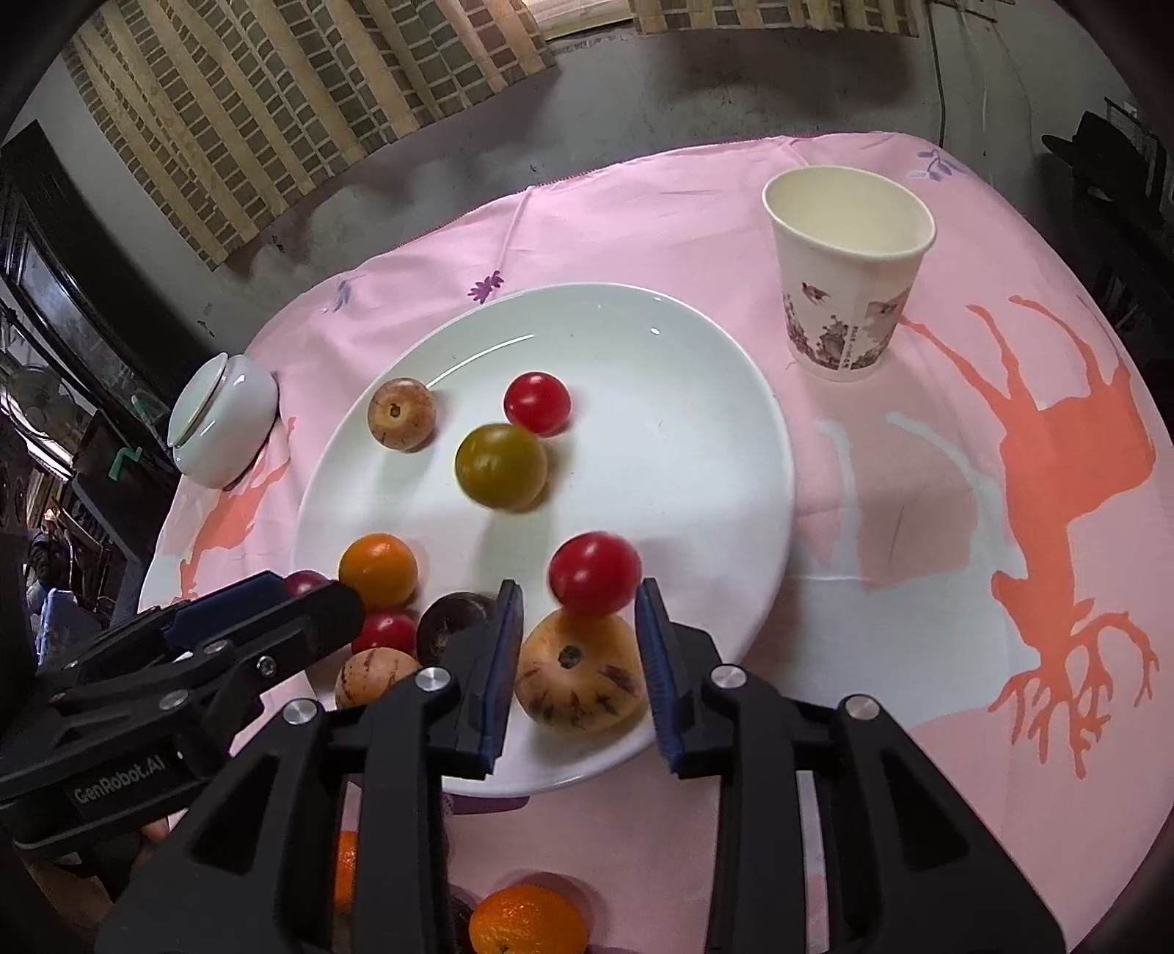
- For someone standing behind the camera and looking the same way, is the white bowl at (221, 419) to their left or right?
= left
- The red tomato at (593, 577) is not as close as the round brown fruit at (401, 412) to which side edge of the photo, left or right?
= left
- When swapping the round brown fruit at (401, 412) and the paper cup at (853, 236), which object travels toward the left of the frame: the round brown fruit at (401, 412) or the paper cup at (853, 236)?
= the paper cup
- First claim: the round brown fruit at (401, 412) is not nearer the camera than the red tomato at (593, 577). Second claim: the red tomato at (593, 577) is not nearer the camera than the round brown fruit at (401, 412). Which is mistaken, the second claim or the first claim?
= the second claim
